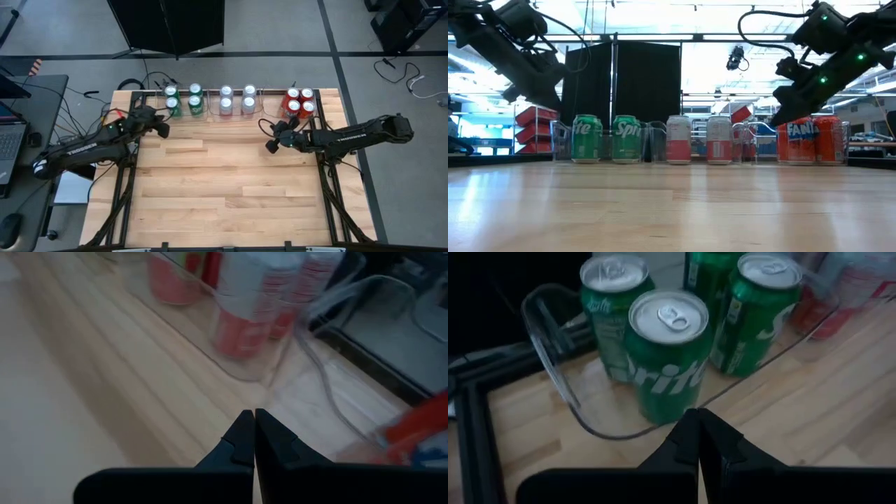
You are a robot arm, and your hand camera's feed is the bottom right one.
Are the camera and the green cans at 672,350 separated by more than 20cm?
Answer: no
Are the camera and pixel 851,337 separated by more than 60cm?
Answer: no
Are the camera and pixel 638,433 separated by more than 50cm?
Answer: no
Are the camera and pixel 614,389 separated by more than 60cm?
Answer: no
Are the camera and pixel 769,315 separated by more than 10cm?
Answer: yes
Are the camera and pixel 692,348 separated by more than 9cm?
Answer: yes
